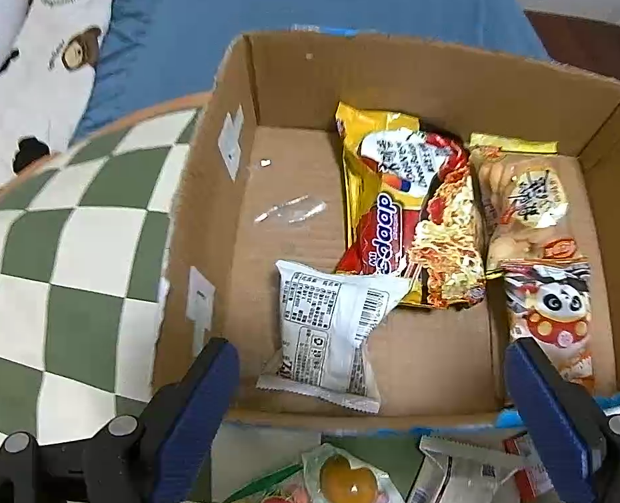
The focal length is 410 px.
Length of the straight line joining the pillow @ (55, 52) and the noodle packet @ (408, 205)? Measure in m. Just the number.
1.110
Of the two, the pillow @ (55, 52) and the blanket @ (55, 312), which is closest to the camera?
blanket
Does the spot at (127, 180) lie farther from the camera than the cracker bag @ (528, 205)? Reply YES or NO.
YES
What depth would a depth sensor at the camera report for the spot at (593, 414)? Measure in m. Just the number.
0.071
Which is nearer to the camera, would you say: the spot at (343, 449) or the spot at (56, 36)?
spot at (343, 449)
For this image, determine the depth of the noodle packet @ (408, 205). Measure in m. Just the number.
0.279
